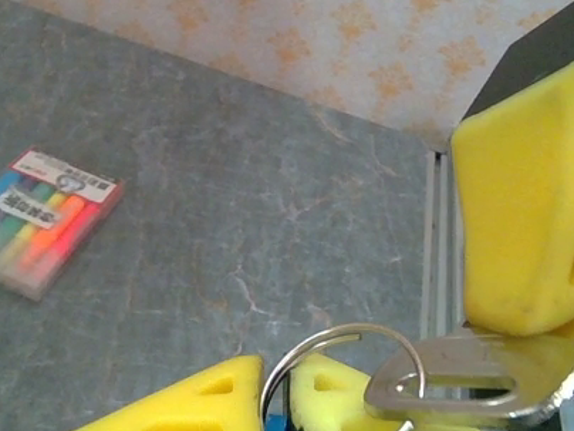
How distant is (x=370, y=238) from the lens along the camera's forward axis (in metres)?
0.553

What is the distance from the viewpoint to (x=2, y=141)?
0.521m

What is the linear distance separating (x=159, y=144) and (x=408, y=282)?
284 mm

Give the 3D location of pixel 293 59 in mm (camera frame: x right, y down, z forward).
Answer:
(9, -209, 735)

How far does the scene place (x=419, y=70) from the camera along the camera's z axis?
27.80 inches

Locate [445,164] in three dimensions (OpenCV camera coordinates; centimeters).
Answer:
(19.9, -6.5, 70.2)

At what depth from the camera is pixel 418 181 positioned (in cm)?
64.3

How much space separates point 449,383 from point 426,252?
498 millimetres

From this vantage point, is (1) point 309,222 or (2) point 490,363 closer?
(2) point 490,363

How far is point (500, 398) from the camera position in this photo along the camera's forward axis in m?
0.068

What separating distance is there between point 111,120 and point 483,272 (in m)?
0.551

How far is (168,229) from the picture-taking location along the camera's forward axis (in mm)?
496

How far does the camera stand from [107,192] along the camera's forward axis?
1.588ft

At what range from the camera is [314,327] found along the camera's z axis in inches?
18.18

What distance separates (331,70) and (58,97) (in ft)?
1.130

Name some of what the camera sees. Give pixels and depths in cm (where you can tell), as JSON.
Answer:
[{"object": "key", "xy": [495, 370], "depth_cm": 7.3}, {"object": "ring", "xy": [333, 333]}]

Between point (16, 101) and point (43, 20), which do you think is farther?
point (43, 20)

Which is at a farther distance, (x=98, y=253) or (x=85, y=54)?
(x=85, y=54)
